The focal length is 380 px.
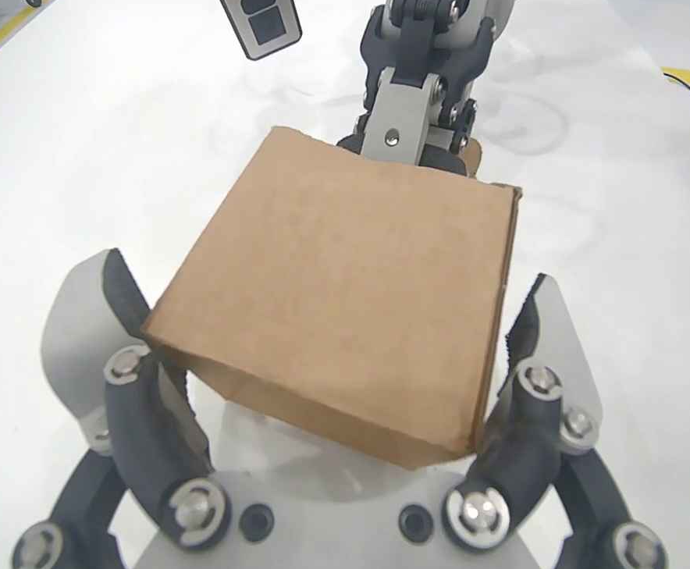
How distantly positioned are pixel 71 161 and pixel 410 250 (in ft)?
0.804

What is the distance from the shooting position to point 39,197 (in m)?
0.219

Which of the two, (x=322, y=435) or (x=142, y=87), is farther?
(x=142, y=87)

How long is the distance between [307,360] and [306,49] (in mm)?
306

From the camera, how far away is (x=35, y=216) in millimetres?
211

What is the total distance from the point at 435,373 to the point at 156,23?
16.11 inches

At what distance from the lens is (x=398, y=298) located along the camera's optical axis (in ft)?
0.347

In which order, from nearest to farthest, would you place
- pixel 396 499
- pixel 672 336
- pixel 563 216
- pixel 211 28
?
pixel 396 499, pixel 672 336, pixel 563 216, pixel 211 28

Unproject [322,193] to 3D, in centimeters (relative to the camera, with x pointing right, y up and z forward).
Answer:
(-0.7, 2.9, 11.9)

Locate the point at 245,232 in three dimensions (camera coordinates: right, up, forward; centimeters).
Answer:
(-2.9, 1.5, 10.8)

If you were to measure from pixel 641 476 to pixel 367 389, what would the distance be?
0.451ft

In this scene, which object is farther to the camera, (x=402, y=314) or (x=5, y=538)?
(x=5, y=538)

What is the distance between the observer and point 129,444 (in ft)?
0.229

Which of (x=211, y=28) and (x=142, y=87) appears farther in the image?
(x=211, y=28)

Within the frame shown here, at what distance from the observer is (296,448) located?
15.3 cm

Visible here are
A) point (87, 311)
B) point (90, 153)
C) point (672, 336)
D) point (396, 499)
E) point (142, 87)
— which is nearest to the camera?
point (396, 499)

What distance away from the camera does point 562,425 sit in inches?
3.16

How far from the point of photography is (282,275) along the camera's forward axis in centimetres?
10.0

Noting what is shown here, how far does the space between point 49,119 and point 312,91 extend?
0.195 metres

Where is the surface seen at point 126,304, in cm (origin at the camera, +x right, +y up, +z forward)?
(-5.5, -0.5, 9.4)

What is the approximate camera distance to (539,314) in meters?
0.101

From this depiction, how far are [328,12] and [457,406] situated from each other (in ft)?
1.264

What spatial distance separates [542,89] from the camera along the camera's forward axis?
0.280m
